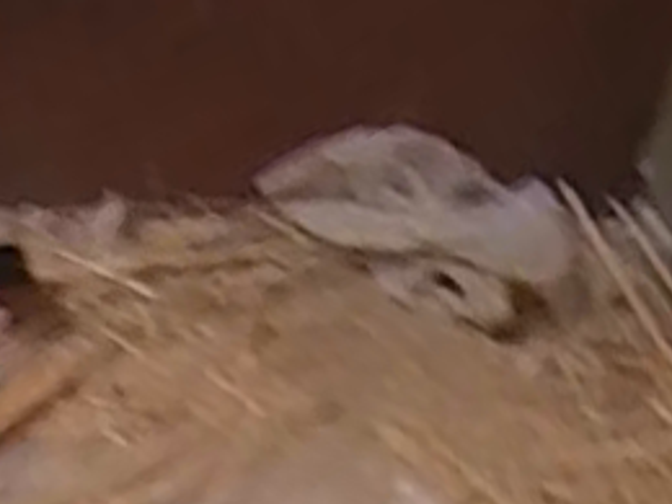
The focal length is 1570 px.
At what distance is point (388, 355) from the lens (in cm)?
128.9

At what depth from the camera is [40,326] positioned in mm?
1228

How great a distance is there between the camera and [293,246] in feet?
4.392

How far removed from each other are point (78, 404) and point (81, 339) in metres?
0.075

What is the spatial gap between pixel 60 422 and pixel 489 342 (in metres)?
0.373

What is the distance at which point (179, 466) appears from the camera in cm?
114.4

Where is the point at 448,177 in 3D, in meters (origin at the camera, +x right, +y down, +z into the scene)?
(0.095, -0.063, 1.354)

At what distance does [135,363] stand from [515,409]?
12.24 inches

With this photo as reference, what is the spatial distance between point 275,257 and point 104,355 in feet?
0.609

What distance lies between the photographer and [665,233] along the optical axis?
4.804 ft

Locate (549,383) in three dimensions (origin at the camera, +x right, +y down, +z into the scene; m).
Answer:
(0.175, 0.109, 1.297)

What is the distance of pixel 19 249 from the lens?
126.7cm

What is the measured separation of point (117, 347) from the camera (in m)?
1.232

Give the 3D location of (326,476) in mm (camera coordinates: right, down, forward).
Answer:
(-7, 169, 1175)

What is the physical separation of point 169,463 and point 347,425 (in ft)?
0.506

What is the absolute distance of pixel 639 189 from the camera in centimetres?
147.1

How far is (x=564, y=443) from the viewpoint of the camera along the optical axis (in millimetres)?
1173

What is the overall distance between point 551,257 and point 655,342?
11.5cm
